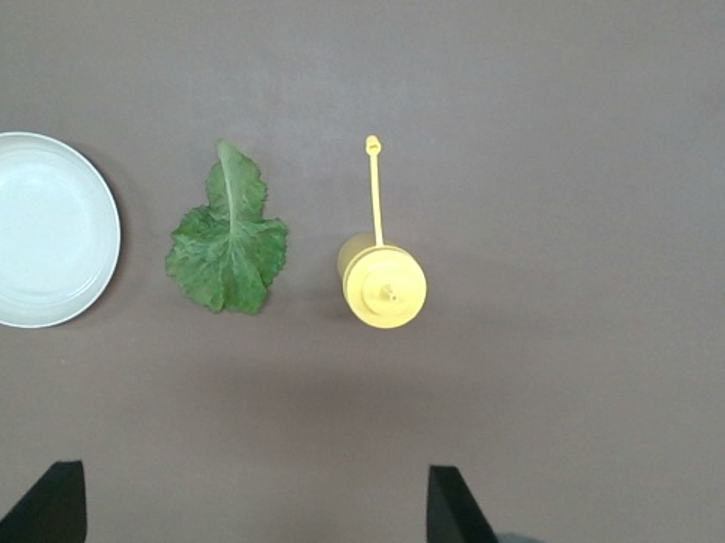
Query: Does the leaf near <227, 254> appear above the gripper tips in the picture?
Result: yep
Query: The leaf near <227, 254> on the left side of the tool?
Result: yep
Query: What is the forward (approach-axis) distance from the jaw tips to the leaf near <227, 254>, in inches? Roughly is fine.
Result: 17
